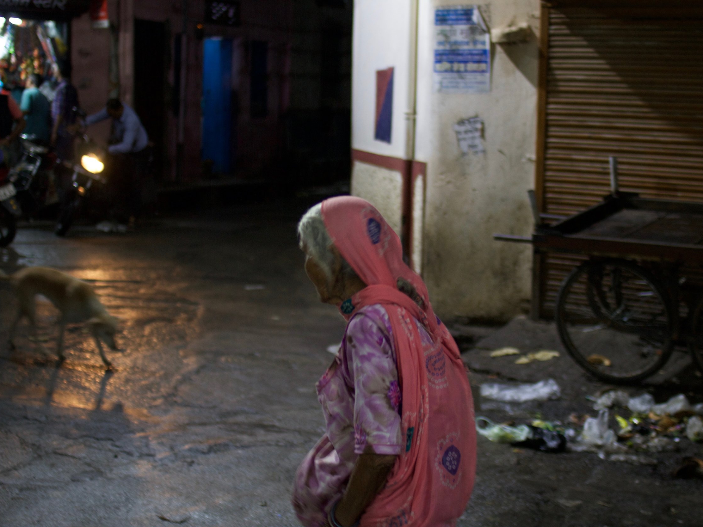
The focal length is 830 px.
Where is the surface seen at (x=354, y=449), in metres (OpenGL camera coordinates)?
(0.01, -0.46, -2.04)

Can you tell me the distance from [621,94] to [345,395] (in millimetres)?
5366

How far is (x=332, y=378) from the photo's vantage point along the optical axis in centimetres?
219

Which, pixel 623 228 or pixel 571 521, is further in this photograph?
pixel 623 228

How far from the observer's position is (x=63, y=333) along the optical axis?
604 centimetres

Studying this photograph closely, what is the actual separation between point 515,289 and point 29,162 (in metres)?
7.56

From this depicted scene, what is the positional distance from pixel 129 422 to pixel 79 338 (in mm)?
2021

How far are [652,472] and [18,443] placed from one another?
3.42m

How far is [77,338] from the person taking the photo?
670cm

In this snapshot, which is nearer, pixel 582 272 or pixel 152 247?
pixel 582 272

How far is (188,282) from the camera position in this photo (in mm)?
8845

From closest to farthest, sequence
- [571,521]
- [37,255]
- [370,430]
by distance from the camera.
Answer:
[370,430] < [571,521] < [37,255]

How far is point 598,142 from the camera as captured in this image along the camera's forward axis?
271 inches

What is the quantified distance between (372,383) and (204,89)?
15998 millimetres

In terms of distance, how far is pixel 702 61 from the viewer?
6443 mm

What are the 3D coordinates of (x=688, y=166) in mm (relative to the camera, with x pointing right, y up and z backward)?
(2673, 769, -6588)

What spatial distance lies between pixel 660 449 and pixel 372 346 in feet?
10.8

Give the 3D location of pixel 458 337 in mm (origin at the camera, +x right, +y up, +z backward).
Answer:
(897, -621, -6972)

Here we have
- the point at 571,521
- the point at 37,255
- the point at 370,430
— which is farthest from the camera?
the point at 37,255

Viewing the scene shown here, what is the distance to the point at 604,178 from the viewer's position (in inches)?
271

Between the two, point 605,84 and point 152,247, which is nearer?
point 605,84

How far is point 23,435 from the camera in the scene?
462cm

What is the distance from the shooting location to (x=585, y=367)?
5920 mm
